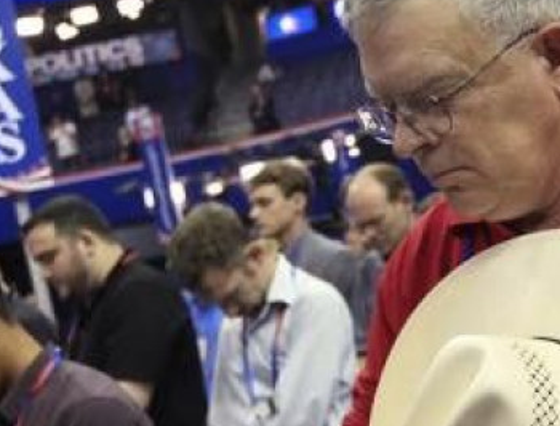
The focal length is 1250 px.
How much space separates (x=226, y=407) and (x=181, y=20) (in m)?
26.3

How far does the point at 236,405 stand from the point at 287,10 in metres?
24.9

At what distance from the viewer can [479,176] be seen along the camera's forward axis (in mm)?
1265

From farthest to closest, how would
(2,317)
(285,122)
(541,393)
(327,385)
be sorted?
(285,122), (327,385), (2,317), (541,393)

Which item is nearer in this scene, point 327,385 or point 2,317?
point 2,317

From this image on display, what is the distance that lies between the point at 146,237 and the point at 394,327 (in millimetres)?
19357

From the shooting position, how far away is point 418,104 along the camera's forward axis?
1.26 m

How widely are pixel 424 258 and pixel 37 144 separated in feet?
27.0

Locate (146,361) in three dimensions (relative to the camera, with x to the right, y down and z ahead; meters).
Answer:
(-0.42, 0.47, 3.94)

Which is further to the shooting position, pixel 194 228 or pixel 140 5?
pixel 140 5

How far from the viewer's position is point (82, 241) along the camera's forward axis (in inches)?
168

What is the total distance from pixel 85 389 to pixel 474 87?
1473mm

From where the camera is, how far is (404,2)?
1.23 meters

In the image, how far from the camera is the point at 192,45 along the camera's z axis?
2947 centimetres

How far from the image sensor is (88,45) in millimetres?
29299

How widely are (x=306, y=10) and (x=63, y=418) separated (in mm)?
25707

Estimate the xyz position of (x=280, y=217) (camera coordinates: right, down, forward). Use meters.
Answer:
(0.00, 0.02, 5.23)

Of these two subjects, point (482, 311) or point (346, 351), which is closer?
point (482, 311)

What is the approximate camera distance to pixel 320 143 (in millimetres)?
19616

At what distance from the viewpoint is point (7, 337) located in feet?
8.36

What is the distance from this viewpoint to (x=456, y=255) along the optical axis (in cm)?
145

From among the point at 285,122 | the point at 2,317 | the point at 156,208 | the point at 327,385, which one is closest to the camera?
the point at 2,317

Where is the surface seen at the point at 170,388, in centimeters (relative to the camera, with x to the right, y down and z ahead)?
(-36, 57, 407)
